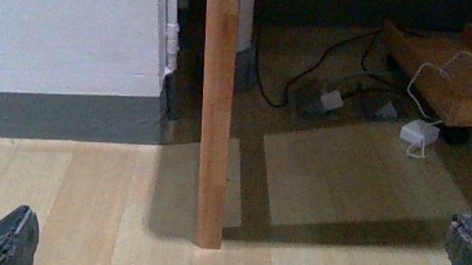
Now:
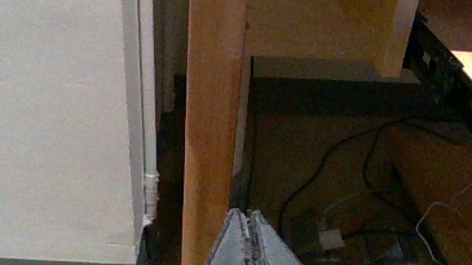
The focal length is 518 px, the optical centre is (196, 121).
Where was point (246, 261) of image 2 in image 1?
on the gripper
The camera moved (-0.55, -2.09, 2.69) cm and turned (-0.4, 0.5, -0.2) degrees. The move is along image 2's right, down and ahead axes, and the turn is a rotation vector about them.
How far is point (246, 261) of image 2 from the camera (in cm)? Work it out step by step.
Same point in image 1: it moves with the camera, so can't triangulate
Depth by eye ≈ 8.2 cm
